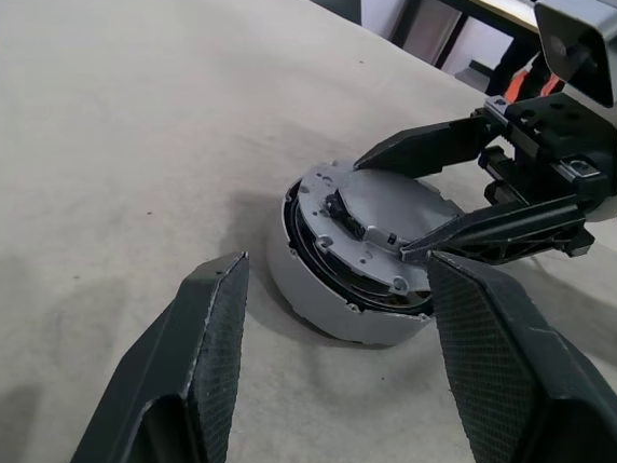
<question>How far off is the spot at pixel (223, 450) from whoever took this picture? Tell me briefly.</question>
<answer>Relative to the camera, the spot at pixel (223, 450) sits at a depth of 79 mm.</answer>
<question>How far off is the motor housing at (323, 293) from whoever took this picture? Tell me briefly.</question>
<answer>Relative to the camera, the motor housing at (323, 293) sits at a depth of 154 mm.</answer>
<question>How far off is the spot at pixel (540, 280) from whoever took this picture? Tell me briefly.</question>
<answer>Relative to the camera, the spot at pixel (540, 280) sits at a depth of 230 mm.</answer>
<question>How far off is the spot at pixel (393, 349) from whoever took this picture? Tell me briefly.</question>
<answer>Relative to the camera, the spot at pixel (393, 349) sits at a depth of 165 mm.</answer>
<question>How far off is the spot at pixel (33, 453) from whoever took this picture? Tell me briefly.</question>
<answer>Relative to the camera, the spot at pixel (33, 453) sits at a depth of 103 mm.</answer>
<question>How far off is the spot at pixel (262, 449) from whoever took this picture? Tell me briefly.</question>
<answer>Relative to the camera, the spot at pixel (262, 449) sits at a depth of 122 mm.</answer>
